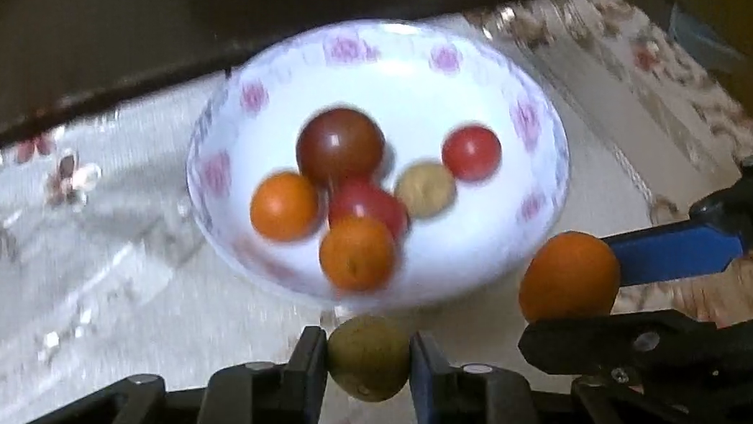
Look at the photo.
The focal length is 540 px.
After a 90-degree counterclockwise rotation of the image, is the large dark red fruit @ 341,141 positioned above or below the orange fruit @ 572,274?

below

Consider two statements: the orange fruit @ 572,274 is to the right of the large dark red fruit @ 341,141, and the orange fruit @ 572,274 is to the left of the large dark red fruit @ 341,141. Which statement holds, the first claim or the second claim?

the first claim

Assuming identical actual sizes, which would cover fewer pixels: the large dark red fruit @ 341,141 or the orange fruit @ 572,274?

the large dark red fruit

